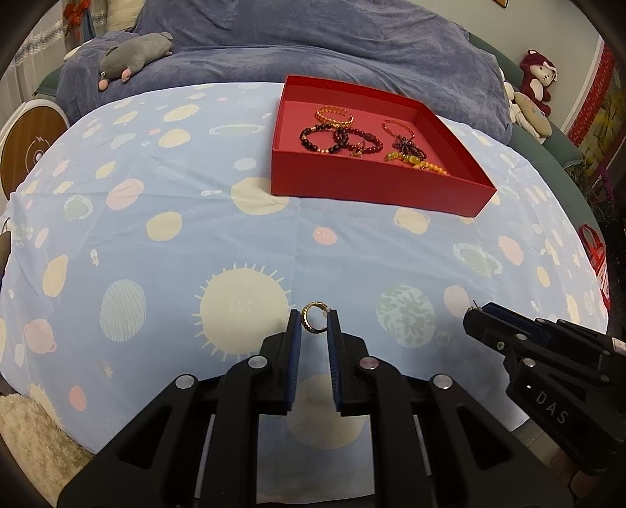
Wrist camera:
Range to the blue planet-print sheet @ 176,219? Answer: 182 mm
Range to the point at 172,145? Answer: 241 mm
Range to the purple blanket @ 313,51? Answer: 778 mm
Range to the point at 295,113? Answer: 312 mm
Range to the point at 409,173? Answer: 191 mm
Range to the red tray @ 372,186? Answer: 205 mm
